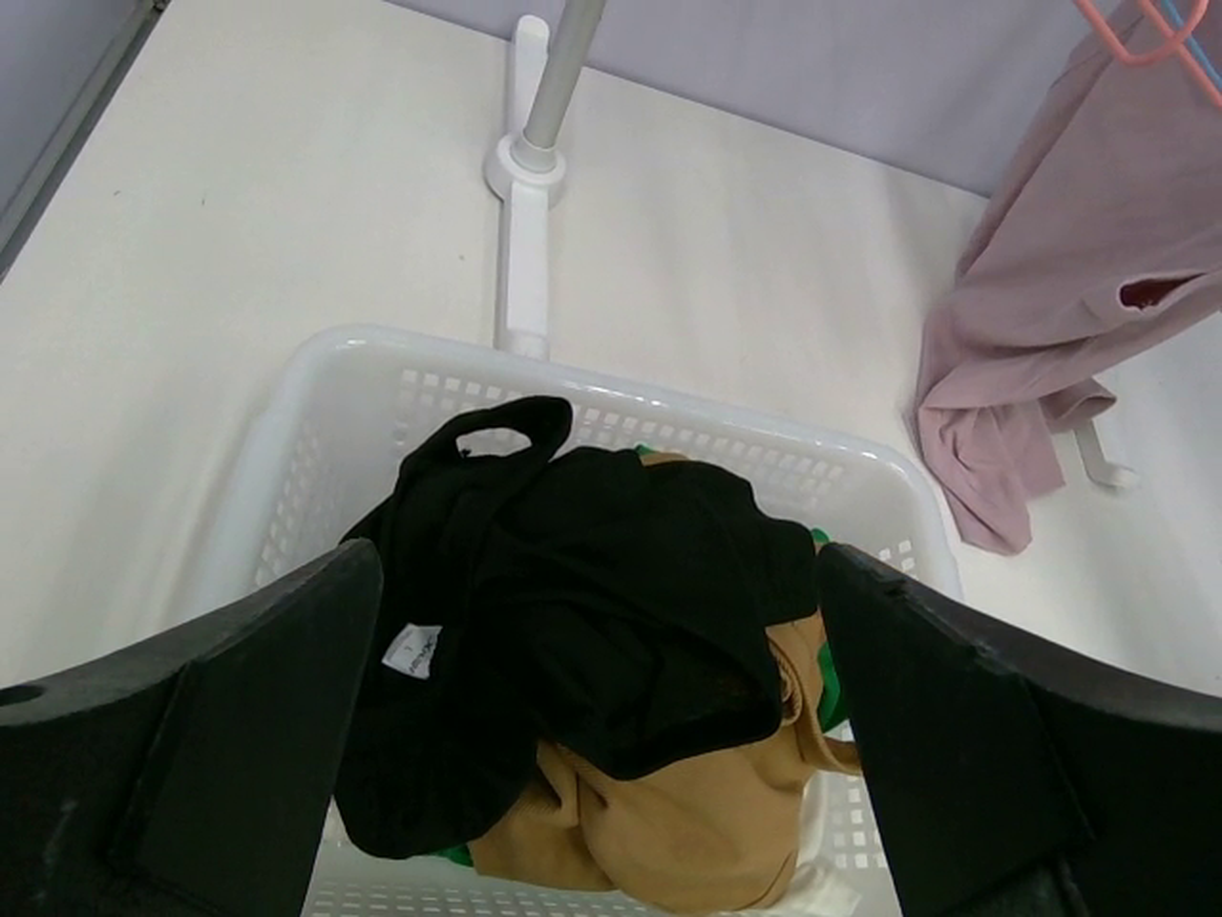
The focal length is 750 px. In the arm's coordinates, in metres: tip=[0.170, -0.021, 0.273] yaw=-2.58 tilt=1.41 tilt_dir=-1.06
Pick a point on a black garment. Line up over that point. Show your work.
Black garment: pixel (604, 591)
Where the gripper would land: (480, 719)
Offset right in the picture ≈ 0.034 m
Offset up in the picture ≈ 0.039 m
Picture right, in the arm's axes = (cos(yaw), sin(yaw)) = (cos(-2.58), sin(-2.58)) = (-0.846, -0.533)
Picture up, in the arm's axes = (-sin(yaw), cos(yaw)) = (0.533, -0.846)
Move = offset right × picture right + offset up × picture up = 0.034 × (-0.846, -0.533) + 0.039 × (0.533, -0.846) = (-0.008, -0.051) m
Goal = tip + move = (0.170, -0.021) + (-0.008, -0.051) = (0.162, -0.072) m
Length of the move = √((-0.008)² + (-0.051)²) = 0.052 m
Lined up to begin with (within 0.02 m)? 0.052 ≥ 0.02, so no
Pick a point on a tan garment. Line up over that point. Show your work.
Tan garment: pixel (697, 835)
Where the gripper would land: (480, 719)
Offset right in the picture ≈ 0.097 m
Offset up in the picture ≈ -0.035 m
Picture right, in the arm's axes = (cos(yaw), sin(yaw)) = (cos(-2.58), sin(-2.58)) = (-0.846, -0.533)
Picture up, in the arm's axes = (-sin(yaw), cos(yaw)) = (0.533, -0.846)
Move = offset right × picture right + offset up × picture up = 0.097 × (-0.846, -0.533) + (-0.035) × (0.533, -0.846) = (-0.101, -0.022) m
Goal = tip + move = (0.170, -0.021) + (-0.101, -0.022) = (0.069, -0.043) m
Length of the move = √((-0.101)² + (-0.022)²) = 0.103 m
Lined up to begin with (within 0.02 m)? 0.103 ≥ 0.02, so no
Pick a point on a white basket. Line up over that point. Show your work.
White basket: pixel (363, 392)
Where the gripper would land: (480, 719)
Offset right in the picture ≈ -0.067 m
Offset up in the picture ≈ 0.152 m
Picture right, in the arm's axes = (cos(yaw), sin(yaw)) = (cos(-2.58), sin(-2.58)) = (-0.846, -0.533)
Picture up, in the arm's axes = (-sin(yaw), cos(yaw)) = (0.533, -0.846)
Move = offset right × picture right + offset up × picture up = -0.067 × (-0.846, -0.533) + 0.152 × (0.533, -0.846) = (0.138, -0.093) m
Goal = tip + move = (0.170, -0.021) + (0.138, -0.093) = (0.308, -0.114) m
Length of the move = √(0.138² + (-0.093)²) = 0.166 m
Lined up to begin with (within 0.02 m)? 0.166 ≥ 0.02, so no
